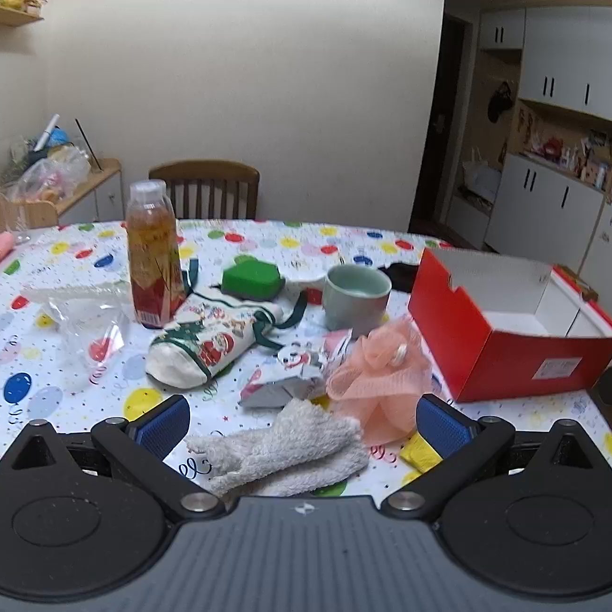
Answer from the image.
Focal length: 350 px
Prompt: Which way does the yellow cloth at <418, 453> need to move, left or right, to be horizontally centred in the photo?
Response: left

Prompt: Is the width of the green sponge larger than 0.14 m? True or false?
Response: false

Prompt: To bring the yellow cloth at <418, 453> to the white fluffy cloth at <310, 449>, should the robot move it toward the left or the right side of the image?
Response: left

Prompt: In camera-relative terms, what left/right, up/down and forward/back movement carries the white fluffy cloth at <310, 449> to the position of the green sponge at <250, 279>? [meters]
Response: left: 0.07 m / up: 0.15 m / forward: 0.20 m

